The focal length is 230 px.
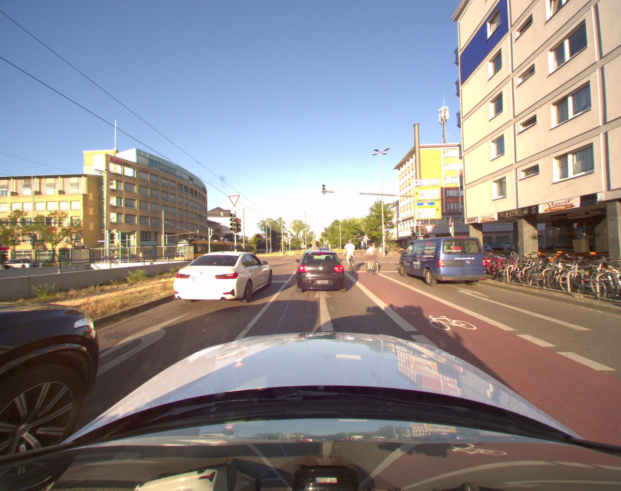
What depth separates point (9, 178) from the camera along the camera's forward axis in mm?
52861

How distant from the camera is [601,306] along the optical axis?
5.56m

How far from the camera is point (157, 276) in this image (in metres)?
12.3

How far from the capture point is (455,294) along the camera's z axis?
759 cm

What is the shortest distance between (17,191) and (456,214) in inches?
3889

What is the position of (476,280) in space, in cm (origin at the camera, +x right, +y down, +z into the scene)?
(632, 140, 908)

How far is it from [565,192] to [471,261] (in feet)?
26.0

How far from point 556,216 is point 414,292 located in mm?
13877

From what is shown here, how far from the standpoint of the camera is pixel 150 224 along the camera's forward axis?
5634cm

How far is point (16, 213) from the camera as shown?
48883 millimetres

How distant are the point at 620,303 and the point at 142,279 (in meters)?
16.3

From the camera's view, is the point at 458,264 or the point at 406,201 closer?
the point at 458,264

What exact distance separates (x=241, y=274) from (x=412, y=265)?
800 centimetres

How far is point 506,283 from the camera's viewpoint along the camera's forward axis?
29.2 feet

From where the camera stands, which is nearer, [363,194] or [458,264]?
[458,264]

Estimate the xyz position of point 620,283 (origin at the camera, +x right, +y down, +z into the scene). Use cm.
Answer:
(737, 94, 560)

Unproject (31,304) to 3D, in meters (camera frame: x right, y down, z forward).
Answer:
(-2.22, 0.47, 1.82)

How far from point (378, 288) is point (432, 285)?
7.65ft

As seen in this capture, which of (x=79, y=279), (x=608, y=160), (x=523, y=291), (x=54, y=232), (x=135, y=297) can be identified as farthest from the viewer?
(x=54, y=232)

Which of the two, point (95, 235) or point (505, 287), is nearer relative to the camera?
point (505, 287)

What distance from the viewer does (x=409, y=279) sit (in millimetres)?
10962

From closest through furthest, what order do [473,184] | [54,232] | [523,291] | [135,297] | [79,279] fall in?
[135,297], [523,291], [79,279], [473,184], [54,232]

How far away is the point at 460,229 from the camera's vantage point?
4841 centimetres
